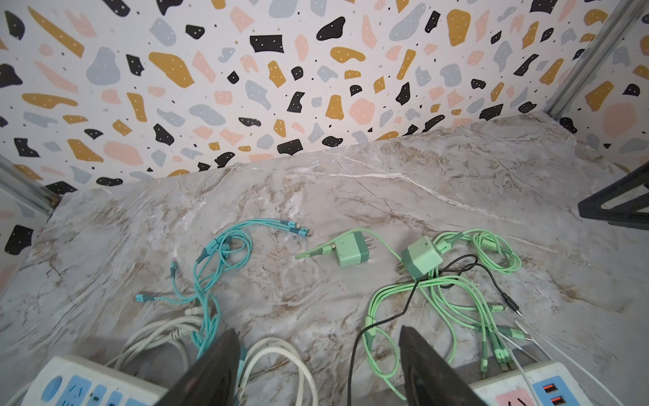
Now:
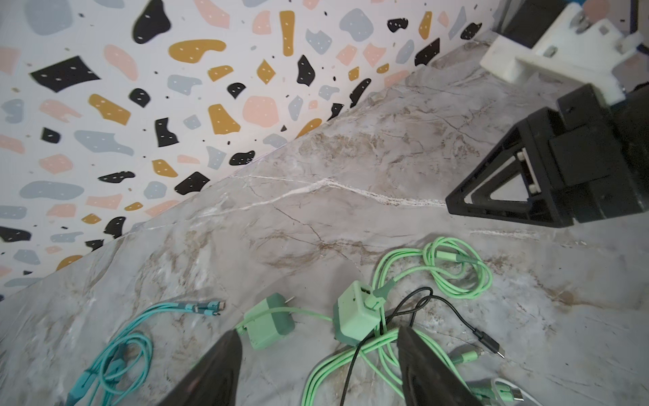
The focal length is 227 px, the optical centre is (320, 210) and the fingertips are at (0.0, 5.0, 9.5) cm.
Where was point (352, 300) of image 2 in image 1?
[424, 244]
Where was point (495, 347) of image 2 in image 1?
[515, 307]
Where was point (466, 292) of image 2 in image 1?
[501, 268]
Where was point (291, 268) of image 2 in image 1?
[367, 223]
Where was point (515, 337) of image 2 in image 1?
[530, 307]
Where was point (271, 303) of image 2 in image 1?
[356, 235]
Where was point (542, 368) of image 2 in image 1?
[546, 329]
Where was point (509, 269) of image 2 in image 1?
[532, 266]
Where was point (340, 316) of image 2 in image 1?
[411, 255]
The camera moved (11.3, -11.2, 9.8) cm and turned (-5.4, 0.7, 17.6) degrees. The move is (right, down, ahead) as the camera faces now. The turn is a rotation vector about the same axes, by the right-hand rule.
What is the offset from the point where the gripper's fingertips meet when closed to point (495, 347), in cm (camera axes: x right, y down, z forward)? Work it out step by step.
Match in image 1: (515, 307)
Lens distortion: small
Without the rotation = (515, 307) rotated by (5.4, -0.7, -17.6) degrees = (522, 222)
Shift in y = 222 - 347 = -125 px
Pixels from centre = 222 - 210 = 12 px
Depth = (focal length * move down - pixels from centre * move ahead) / shift = (227 * (-11.2) - 12 * 9.8) / (-125) = (-2542.4 - 117.6) / (-125) = -2660 / (-125) = 21.3 cm
Right of the camera ≈ 16.4 cm
Down from the camera ≈ 12.0 cm
Offset = (right, down, depth) - fingertips = (16.4, 12.0, 21.3) - (0.0, 5.0, 9.5) = (16.4, 7.0, 11.8) cm
Is that point where the fingertips would close? no
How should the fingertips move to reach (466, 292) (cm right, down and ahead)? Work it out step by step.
Match in image 1: (501, 268)
Lens distortion: small
Without the rotation = (501, 268) rotated by (5.4, -0.7, -17.6) degrees = (501, 190)
Shift in y = 190 - 292 = -102 px
Pixels from centre = 190 - 210 = -20 px
Depth = (focal length * move down - pixels from centre * move ahead) / shift = (227 * (-11.2) - (-20) * 9.8) / (-102) = (-2542.4 - (-196)) / (-102) = -2346.4 / (-102) = 23.0 cm
Right of the camera ≈ 14.9 cm
Down from the camera ≈ 7.7 cm
Offset = (right, down, depth) - fingertips = (14.9, 7.7, 23.0) - (0.0, 5.0, 9.5) = (14.9, 2.7, 13.5) cm
Is that point where the fingertips would close? no
